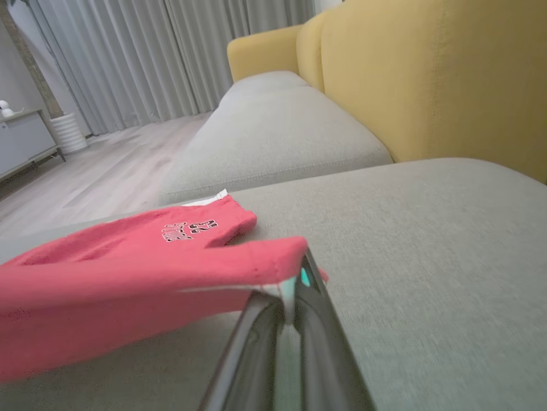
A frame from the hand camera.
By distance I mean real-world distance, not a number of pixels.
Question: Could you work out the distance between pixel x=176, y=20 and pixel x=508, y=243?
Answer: 3881 mm

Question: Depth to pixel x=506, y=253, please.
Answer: 232 mm

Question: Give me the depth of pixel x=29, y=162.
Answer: 2373 mm

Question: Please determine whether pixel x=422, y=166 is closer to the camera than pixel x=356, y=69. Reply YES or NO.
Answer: YES

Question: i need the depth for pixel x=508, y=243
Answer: 243 mm

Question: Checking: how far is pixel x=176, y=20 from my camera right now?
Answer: 3265 mm

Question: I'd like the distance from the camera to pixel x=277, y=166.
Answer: 617 mm

